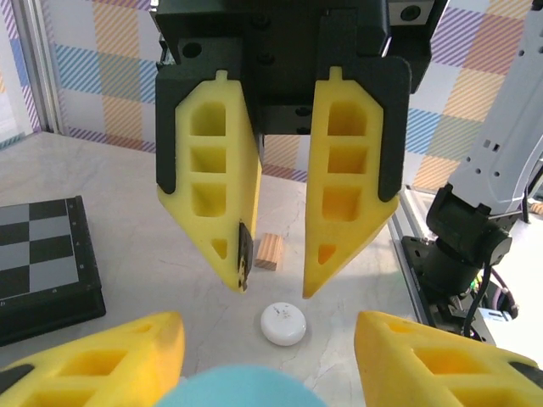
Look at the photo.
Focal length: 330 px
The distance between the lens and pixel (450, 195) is 0.392 m.
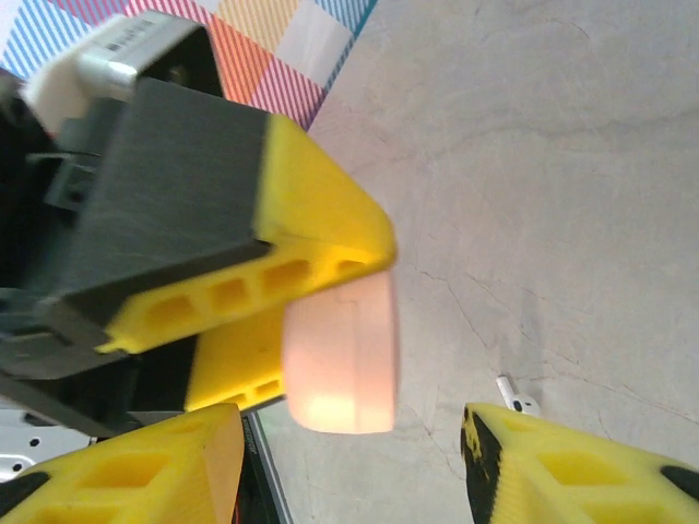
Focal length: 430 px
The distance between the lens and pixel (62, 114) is 0.123 m.
